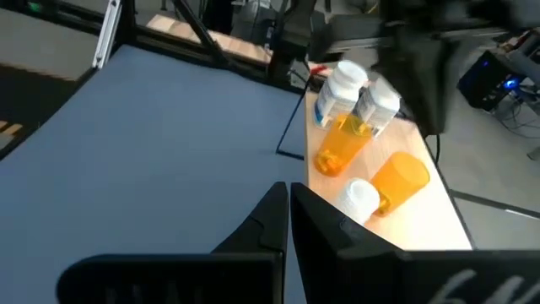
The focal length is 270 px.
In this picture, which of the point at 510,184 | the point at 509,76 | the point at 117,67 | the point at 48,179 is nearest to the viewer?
the point at 48,179

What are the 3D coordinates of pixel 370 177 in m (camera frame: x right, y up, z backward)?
(0.126, -0.034, -0.336)

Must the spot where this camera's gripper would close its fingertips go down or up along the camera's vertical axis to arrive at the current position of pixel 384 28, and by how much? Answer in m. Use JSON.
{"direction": "up", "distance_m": 0.116}

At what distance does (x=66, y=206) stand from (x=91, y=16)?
1.623 ft

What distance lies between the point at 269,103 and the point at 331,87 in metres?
0.30

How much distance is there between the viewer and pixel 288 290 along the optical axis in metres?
0.36

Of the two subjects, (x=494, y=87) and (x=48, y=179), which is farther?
(x=494, y=87)

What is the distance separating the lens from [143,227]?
0.36m

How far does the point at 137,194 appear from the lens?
0.39m

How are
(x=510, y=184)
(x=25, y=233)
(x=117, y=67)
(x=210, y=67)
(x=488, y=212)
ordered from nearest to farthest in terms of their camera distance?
1. (x=25, y=233)
2. (x=117, y=67)
3. (x=210, y=67)
4. (x=488, y=212)
5. (x=510, y=184)

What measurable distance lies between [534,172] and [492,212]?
3.261 ft

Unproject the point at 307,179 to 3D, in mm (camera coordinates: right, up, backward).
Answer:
(44, -33, -307)

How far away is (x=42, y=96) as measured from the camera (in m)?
0.46

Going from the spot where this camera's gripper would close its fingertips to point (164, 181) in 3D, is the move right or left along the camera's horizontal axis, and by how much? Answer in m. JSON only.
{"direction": "left", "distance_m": 0.167}

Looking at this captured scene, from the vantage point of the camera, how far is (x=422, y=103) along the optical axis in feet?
0.75

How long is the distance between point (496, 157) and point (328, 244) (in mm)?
3095

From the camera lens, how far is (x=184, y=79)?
1.952 feet

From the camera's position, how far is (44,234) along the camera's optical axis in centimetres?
32.2

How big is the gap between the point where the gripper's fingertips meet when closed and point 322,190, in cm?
19.8

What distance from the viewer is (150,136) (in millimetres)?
466

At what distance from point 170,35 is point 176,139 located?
321 mm

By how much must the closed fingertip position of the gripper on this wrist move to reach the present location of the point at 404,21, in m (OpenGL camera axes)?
(0.096, 0.119, -0.104)

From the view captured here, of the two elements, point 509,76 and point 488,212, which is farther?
point 509,76

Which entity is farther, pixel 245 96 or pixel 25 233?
pixel 245 96

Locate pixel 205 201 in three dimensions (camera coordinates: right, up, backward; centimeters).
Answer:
(-9.4, -7.8, -41.4)

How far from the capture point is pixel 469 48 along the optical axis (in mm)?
219

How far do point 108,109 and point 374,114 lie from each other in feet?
1.43
